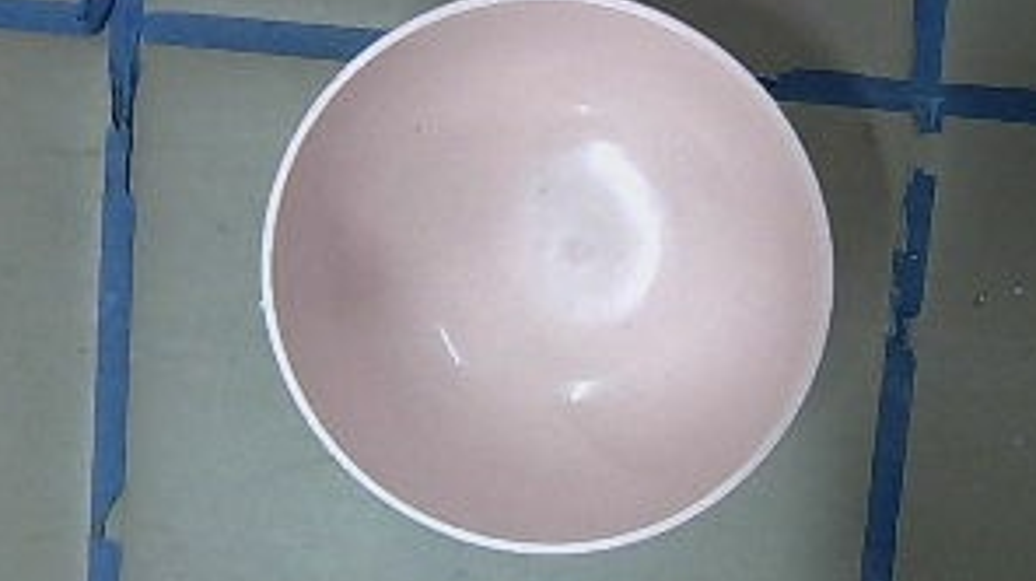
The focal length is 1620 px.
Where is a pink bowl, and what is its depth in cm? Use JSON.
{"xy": [551, 257], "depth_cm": 48.0}
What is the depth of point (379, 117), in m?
0.433
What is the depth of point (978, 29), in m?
0.479
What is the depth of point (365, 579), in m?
0.504
